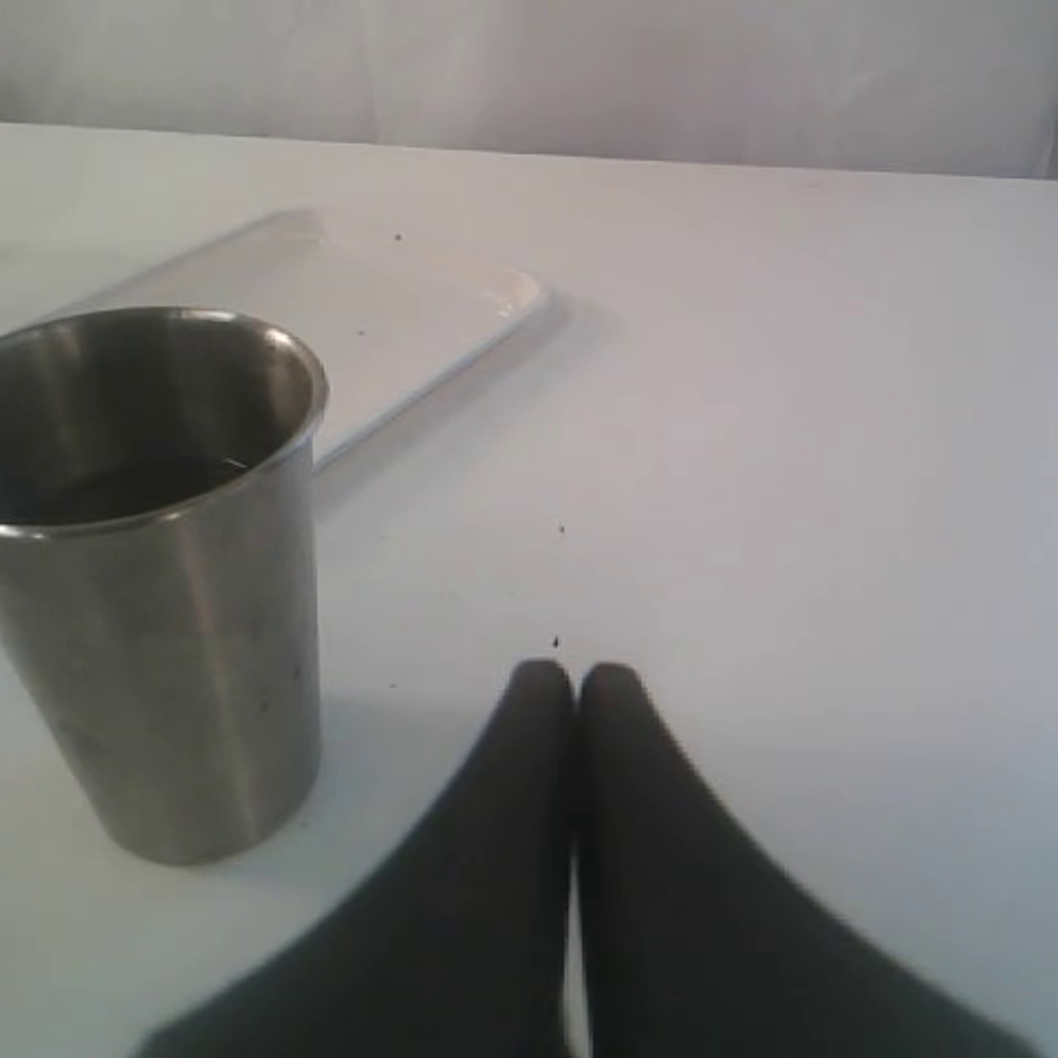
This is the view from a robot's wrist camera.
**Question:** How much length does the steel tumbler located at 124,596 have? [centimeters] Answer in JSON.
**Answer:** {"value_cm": 13.6}

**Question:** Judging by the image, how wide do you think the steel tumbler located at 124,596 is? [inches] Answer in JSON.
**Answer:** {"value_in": 3.1}

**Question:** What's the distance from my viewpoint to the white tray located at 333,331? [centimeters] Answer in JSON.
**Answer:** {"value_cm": 53.3}

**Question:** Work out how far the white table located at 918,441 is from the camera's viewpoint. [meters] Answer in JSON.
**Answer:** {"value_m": 0.455}

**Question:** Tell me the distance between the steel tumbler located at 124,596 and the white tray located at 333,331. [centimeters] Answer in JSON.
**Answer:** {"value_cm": 32.8}

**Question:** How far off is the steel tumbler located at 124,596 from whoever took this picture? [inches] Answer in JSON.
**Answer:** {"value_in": 8.7}

